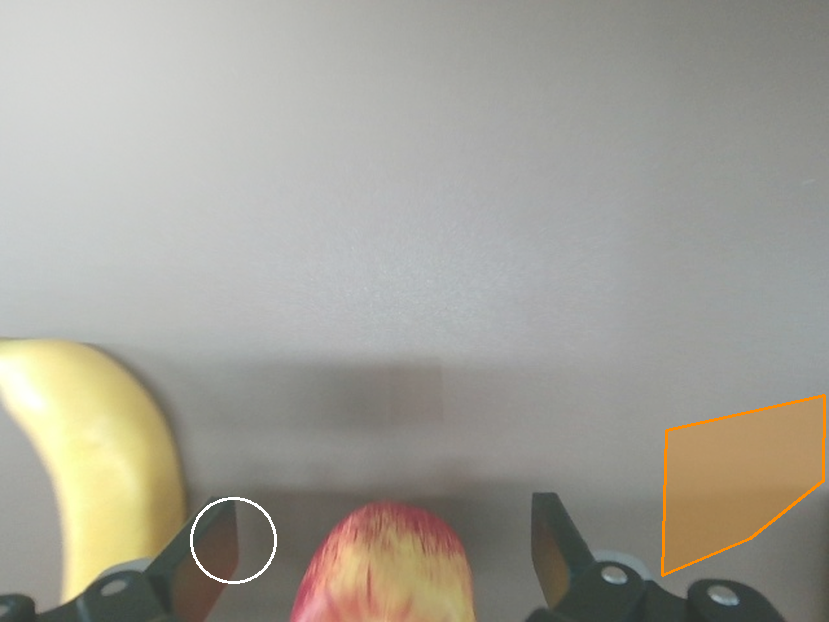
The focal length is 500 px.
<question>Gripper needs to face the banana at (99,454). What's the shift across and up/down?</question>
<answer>Left: 11.1 cm and up: 0.8 cm.</answer>
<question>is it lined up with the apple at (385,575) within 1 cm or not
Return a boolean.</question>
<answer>False</answer>
